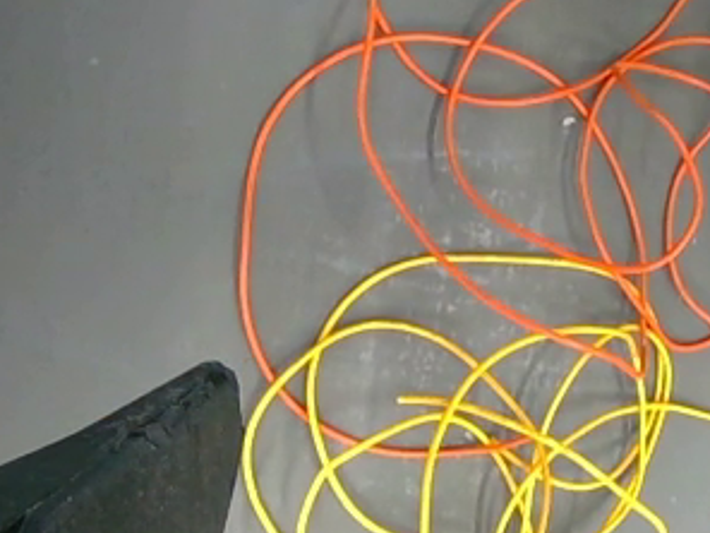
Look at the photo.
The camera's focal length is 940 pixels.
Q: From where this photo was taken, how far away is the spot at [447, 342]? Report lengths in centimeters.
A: 27.1
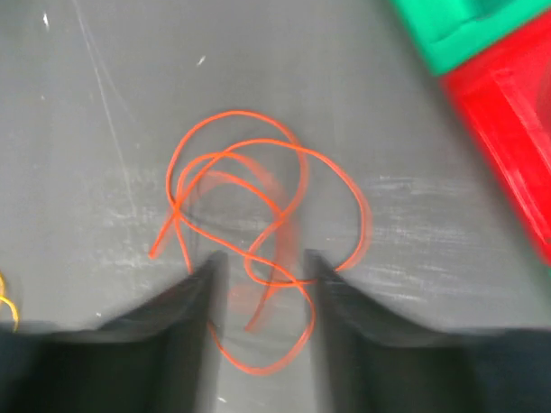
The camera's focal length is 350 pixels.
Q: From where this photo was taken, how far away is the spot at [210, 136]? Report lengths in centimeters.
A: 23.6
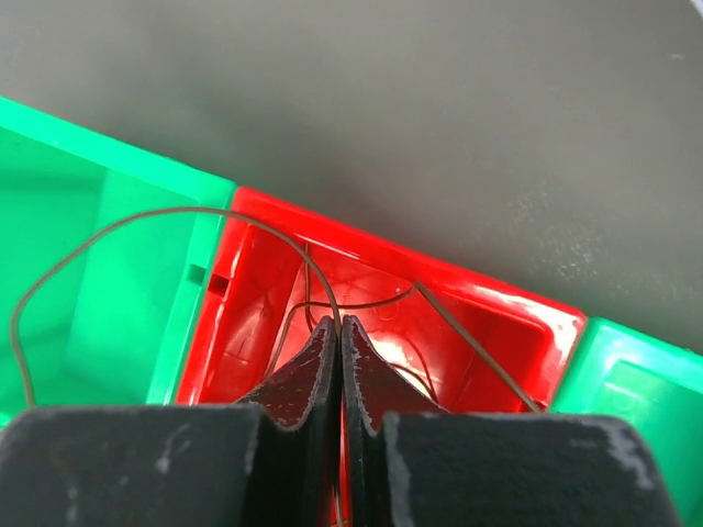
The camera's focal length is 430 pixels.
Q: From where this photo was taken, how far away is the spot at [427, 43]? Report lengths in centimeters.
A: 20.2
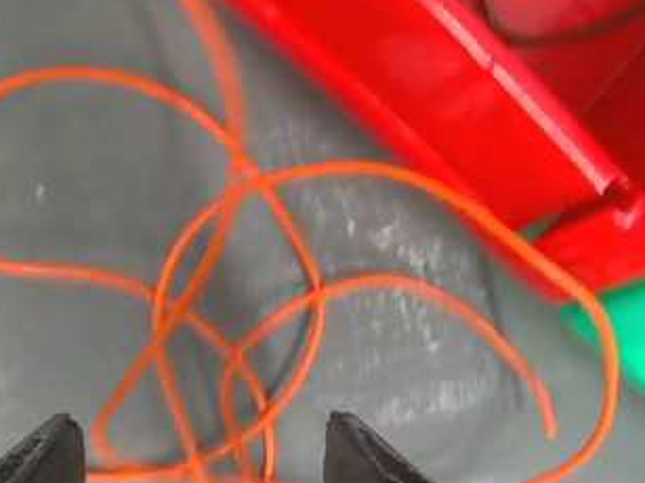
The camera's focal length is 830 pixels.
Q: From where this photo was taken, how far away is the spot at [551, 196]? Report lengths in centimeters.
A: 14.1
